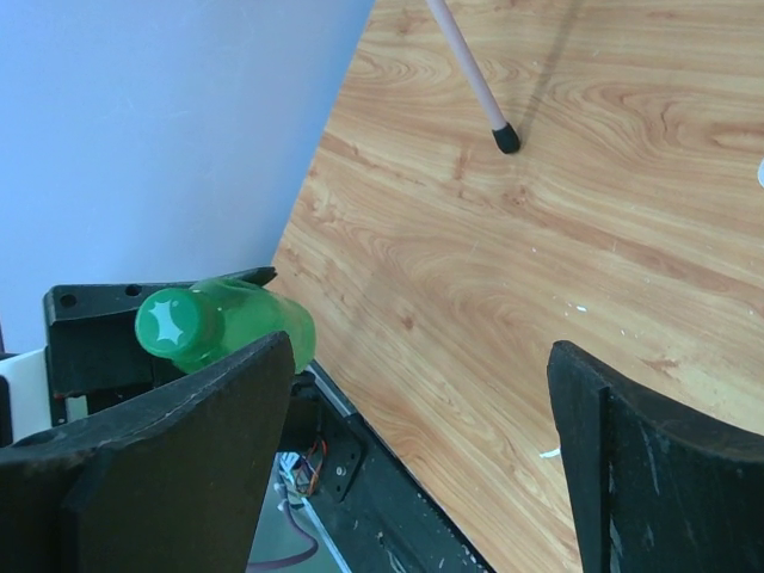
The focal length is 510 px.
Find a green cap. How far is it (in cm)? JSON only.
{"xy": [178, 316], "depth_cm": 21.2}
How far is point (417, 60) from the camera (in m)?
0.620
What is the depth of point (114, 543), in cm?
7.0
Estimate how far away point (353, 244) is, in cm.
63.2
